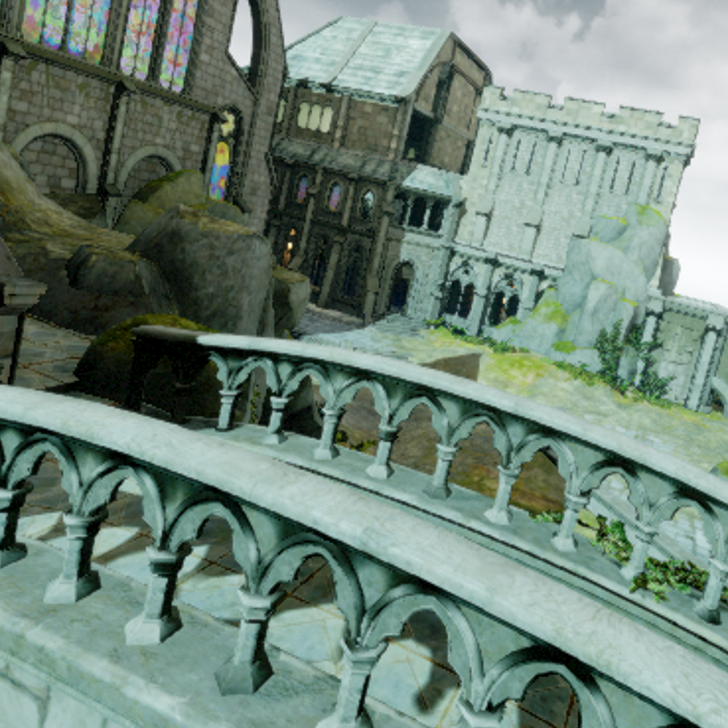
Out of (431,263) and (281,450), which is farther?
(431,263)

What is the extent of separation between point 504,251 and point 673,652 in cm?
3909

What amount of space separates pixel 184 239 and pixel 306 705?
1084 centimetres

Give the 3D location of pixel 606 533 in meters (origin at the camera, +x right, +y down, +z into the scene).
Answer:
(2.50, 1.70, 6.44)

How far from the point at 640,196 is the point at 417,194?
14.2 m

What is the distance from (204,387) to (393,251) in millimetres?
32704

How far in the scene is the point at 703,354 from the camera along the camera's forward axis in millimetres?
35110

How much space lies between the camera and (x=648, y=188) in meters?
35.6

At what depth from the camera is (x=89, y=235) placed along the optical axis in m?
16.5

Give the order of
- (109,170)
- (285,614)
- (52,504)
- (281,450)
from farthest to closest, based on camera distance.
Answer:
(109,170) → (281,450) → (52,504) → (285,614)

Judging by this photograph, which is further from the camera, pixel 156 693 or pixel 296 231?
pixel 296 231

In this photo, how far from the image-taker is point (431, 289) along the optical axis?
42.6 meters

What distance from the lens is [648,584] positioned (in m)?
5.54

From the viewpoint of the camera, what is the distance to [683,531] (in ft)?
66.3

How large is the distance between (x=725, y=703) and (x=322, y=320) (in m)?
37.9

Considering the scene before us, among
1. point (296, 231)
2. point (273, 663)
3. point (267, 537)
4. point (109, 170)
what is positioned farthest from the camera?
point (296, 231)

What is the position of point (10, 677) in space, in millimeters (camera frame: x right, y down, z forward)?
(-2124, 1878, 4569)

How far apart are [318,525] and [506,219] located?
129 feet

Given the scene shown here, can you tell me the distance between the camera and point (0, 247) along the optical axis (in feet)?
28.8

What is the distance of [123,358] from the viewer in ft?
31.4

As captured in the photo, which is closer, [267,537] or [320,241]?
[267,537]

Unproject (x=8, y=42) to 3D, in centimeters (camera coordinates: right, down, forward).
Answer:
(-1214, -1125, 2244)

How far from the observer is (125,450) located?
3.97m
